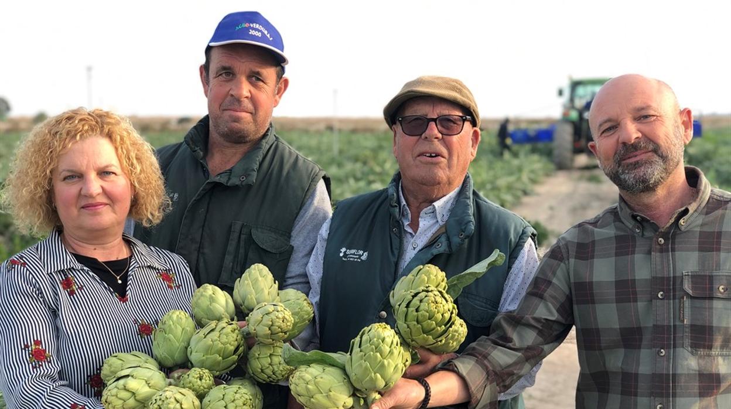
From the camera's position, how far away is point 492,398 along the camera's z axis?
114 inches

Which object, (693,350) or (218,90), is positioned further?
(218,90)

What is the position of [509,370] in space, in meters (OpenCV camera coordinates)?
(0.58, 0.67, 2.94)

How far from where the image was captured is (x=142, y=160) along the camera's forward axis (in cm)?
306

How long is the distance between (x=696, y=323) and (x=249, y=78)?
228cm

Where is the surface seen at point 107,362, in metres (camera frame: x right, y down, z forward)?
(-0.91, 0.56, 2.59)

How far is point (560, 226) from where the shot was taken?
571 inches

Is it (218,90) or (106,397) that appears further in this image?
(218,90)

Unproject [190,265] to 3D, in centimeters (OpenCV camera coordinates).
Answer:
(-87, 30, 361)

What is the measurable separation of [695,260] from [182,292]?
2.09 meters

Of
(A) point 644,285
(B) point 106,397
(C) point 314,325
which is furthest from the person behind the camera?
(C) point 314,325

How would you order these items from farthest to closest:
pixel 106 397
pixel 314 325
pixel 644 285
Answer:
pixel 314 325 > pixel 644 285 > pixel 106 397

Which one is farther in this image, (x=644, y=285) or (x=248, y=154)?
(x=248, y=154)

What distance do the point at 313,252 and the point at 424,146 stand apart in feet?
2.53

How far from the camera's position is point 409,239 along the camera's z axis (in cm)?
331

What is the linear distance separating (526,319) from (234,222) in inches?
58.8

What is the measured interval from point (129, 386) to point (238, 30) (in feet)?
6.09

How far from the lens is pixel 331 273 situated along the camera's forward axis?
335cm

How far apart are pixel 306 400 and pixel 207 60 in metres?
2.01

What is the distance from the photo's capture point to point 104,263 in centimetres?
296

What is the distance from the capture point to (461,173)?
3.31m

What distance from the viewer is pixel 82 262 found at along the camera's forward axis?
9.53ft

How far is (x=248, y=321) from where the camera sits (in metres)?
2.62
